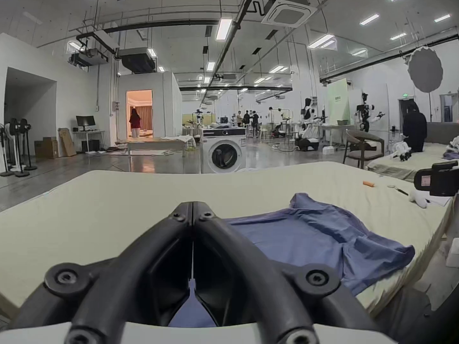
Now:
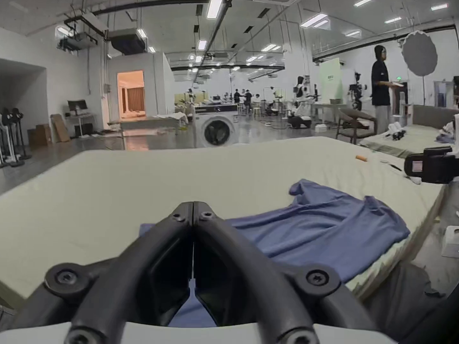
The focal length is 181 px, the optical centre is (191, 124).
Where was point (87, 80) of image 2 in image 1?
[96, 96]
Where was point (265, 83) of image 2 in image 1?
[272, 104]
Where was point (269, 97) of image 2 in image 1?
[276, 119]
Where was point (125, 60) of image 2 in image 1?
[135, 79]
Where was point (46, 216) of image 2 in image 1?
[51, 234]
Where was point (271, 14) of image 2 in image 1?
[279, 36]
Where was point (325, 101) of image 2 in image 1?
[333, 122]
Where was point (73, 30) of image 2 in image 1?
[85, 45]
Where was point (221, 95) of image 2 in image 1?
[229, 117]
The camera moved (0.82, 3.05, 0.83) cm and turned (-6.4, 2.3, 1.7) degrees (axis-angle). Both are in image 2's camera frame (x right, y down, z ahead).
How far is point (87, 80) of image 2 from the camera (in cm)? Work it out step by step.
Same point in image 1: (96, 96)
Lens distortion: too large to triangulate
Estimated depth ≈ 620.3 cm
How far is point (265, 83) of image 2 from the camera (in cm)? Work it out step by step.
Same point in image 1: (272, 104)
Lens distortion: too large to triangulate
Estimated depth ≈ 880.0 cm
